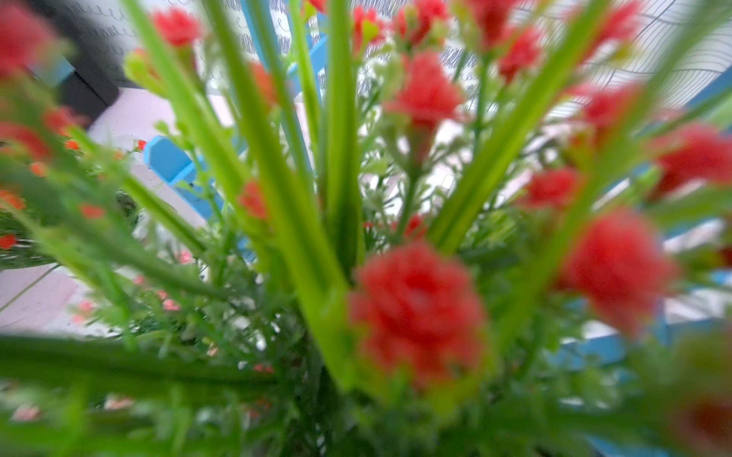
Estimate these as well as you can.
Operator: Say which is more distant from the camera: the point at column 529, row 178 or the point at column 149, row 133.
Robot: the point at column 149, row 133
Operator: Quick one: depth of the point at column 124, row 119?
Robot: approx. 417 mm
Operator: what is distance of the point at column 581, row 96 to the camera
Robot: approx. 47 mm
